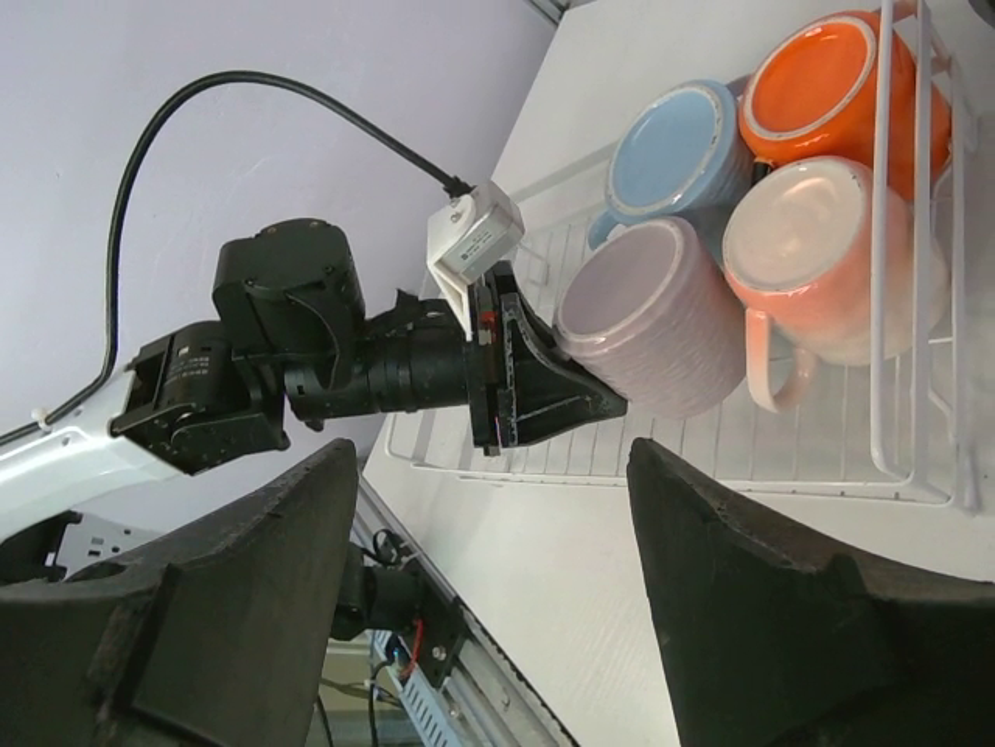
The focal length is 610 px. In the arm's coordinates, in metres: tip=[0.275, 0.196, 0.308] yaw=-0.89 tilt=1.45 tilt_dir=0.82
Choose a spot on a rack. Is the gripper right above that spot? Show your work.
Rack: pixel (876, 431)
Where the gripper would land: (930, 574)
Error right in the picture ≈ 0.034 m, after correcting for the viewing angle (in raw pixels, the point is left of the landing spot)
Error up in the picture ≈ 0.036 m
Picture right, in the arm's axes = (cos(yaw), sin(yaw)) = (cos(-0.89), sin(-0.89)) = (0.629, -0.777)
Picture up, in the arm's axes = (-sin(yaw), cos(yaw)) = (0.777, 0.629)
Move = error right · picture right + error up · picture up = 0.034 · (0.629, -0.777) + 0.036 · (0.777, 0.629) = (0.049, -0.004) m
Target = tip + move = (0.275, 0.196) + (0.049, -0.004) = (0.324, 0.192) m
Distance to move = √(0.049² + (-0.004)²) = 0.049 m
Lined up (within 0.02 m)? 0.049 ≥ 0.02, so no
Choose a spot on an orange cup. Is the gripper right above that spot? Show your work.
Orange cup: pixel (806, 108)
Where the gripper would land: (930, 574)
Error right in the picture ≈ 0.049 m, after correcting for the viewing angle (in raw pixels, the point is left of the landing spot)
Error up in the picture ≈ 0.216 m
Picture right, in the arm's axes = (cos(yaw), sin(yaw)) = (cos(-0.89), sin(-0.89)) = (0.629, -0.777)
Picture up, in the arm's axes = (-sin(yaw), cos(yaw)) = (0.777, 0.629)
Move = error right · picture right + error up · picture up = 0.049 · (0.629, -0.777) + 0.216 · (0.777, 0.629) = (0.199, 0.098) m
Target = tip + move = (0.275, 0.196) + (0.199, 0.098) = (0.474, 0.294) m
Distance to move = √(0.199² + 0.098²) = 0.222 m
Lined up (within 0.02 m)? 0.222 ≥ 0.02, so no
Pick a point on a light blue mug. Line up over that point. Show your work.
Light blue mug: pixel (681, 162)
Where the gripper would land: (930, 574)
Error right in the picture ≈ -0.025 m
Error up in the picture ≈ 0.235 m
Picture right, in the arm's axes = (cos(yaw), sin(yaw)) = (cos(-0.89), sin(-0.89)) = (0.629, -0.777)
Picture up, in the arm's axes = (-sin(yaw), cos(yaw)) = (0.777, 0.629)
Move = error right · picture right + error up · picture up = -0.025 · (0.629, -0.777) + 0.235 · (0.777, 0.629) = (0.167, 0.167) m
Target = tip + move = (0.275, 0.196) + (0.167, 0.167) = (0.442, 0.363) m
Distance to move = √(0.167² + 0.167²) = 0.236 m
Lined up to begin with (within 0.02 m)? 0.236 ≥ 0.02, so no
